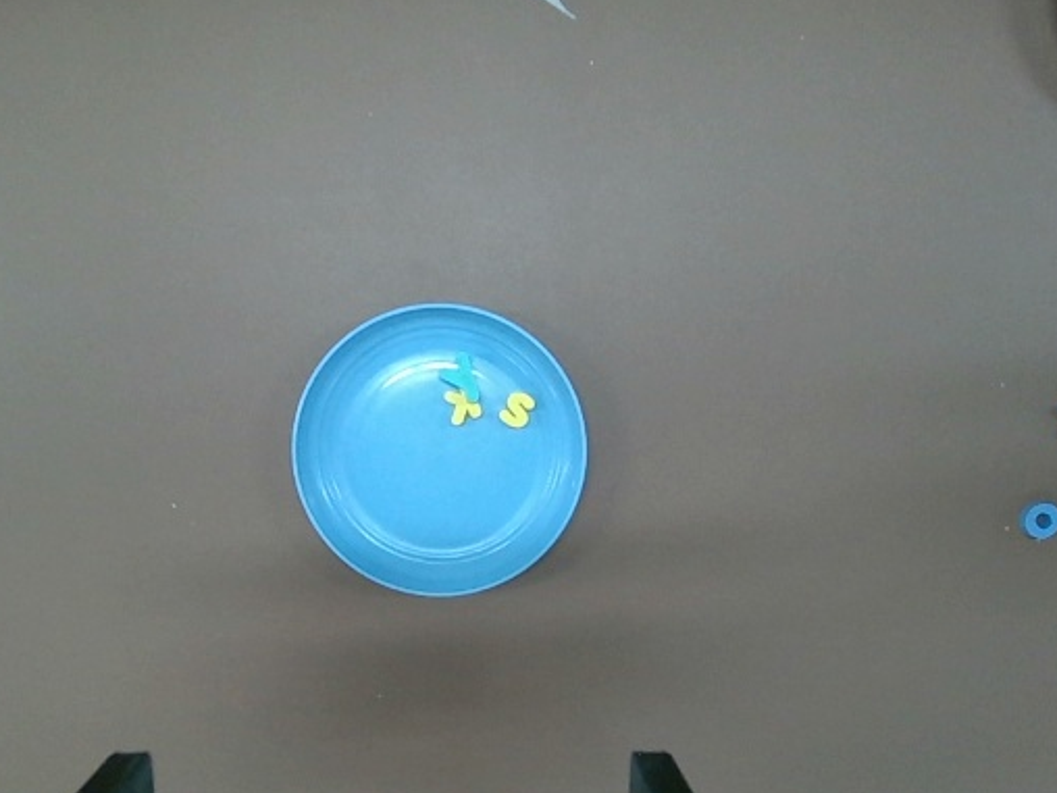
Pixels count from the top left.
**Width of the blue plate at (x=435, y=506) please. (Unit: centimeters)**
19.7

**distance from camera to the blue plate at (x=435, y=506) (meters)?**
0.561

